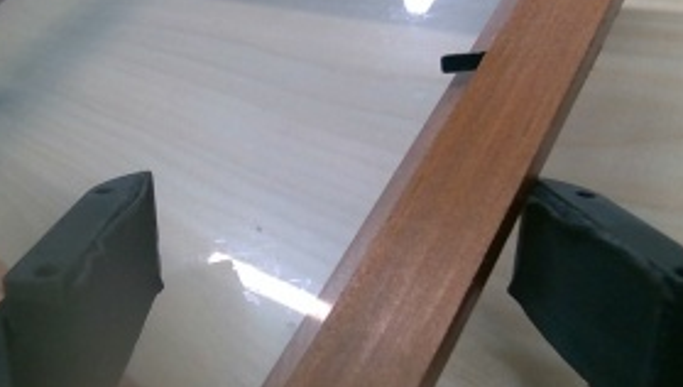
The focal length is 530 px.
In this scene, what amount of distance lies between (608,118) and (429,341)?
10.4 centimetres

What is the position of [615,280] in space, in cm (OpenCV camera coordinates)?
(3.7, 1.2, 7.5)

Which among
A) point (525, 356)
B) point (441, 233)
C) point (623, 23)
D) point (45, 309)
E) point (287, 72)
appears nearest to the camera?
point (45, 309)

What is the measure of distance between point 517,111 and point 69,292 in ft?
0.246

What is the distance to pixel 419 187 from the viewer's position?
92mm

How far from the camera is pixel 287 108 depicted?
0.179 meters

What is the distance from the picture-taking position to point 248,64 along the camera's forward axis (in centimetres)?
20.2

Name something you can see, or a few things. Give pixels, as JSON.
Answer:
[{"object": "clear lid", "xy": [263, 91]}]

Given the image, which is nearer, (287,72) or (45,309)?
(45,309)

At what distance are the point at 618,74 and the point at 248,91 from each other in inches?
4.64

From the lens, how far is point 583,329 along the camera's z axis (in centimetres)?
8.3

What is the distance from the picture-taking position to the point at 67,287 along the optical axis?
63mm

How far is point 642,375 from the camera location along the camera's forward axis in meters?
0.073

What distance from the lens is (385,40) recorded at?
0.613 ft

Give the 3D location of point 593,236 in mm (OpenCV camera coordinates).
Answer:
(35, 6, 78)

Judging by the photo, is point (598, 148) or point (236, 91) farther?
point (236, 91)

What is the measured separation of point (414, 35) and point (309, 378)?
0.451ft

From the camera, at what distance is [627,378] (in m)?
0.075
